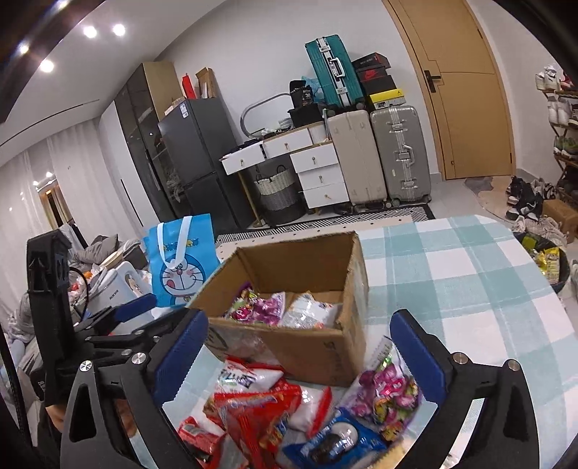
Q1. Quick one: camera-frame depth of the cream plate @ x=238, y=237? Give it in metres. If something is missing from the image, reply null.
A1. null

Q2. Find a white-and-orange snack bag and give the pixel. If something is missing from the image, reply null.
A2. x=307, y=314

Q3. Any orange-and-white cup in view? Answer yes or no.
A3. No

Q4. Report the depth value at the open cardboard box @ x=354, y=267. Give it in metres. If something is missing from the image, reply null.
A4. 0.217 metres

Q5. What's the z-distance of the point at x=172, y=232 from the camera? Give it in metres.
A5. 0.558 metres

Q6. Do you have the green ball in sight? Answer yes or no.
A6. No

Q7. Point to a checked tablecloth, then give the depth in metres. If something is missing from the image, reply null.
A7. x=469, y=281, 0.258 metres

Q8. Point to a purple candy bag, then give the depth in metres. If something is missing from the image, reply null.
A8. x=386, y=397, 0.142 metres

